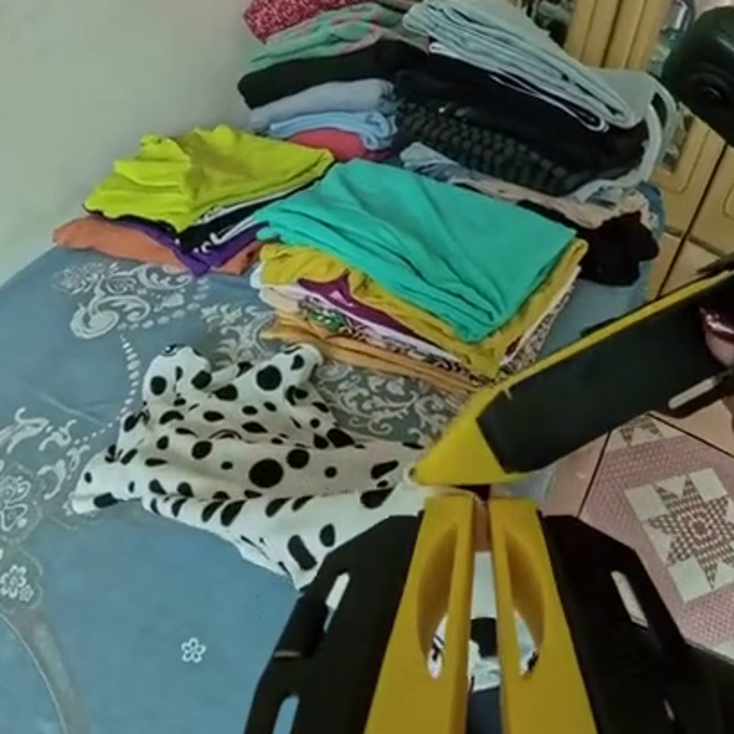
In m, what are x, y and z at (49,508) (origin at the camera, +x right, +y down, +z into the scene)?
(-0.388, 0.138, 0.540)

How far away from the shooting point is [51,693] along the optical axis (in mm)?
381

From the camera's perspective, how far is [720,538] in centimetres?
106.9

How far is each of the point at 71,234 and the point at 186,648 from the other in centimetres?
88.5

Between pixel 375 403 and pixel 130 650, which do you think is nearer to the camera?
pixel 130 650

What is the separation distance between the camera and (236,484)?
48.6 cm

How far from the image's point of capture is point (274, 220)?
2.332ft

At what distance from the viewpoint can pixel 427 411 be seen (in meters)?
0.617

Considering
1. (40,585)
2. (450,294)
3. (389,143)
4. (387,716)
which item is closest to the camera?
(387,716)

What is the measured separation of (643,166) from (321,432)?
1.071 metres

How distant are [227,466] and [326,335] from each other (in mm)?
254

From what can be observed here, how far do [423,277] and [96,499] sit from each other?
0.459 metres

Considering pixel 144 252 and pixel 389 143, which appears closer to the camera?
pixel 144 252

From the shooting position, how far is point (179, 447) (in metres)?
0.523

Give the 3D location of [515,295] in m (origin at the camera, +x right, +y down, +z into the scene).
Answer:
(0.179, -0.093, 0.617)

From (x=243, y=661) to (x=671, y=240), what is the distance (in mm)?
1583

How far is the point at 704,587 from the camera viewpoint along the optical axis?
3.187 ft

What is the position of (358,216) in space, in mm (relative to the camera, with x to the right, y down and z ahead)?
(-16, -207, 706)

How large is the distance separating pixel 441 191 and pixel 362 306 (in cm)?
26.0

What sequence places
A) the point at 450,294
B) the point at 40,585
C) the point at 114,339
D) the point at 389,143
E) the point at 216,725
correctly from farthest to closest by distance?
the point at 389,143 → the point at 114,339 → the point at 450,294 → the point at 40,585 → the point at 216,725

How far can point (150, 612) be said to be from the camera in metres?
0.438

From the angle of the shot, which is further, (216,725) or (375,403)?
(375,403)

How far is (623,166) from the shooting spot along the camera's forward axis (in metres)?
0.930
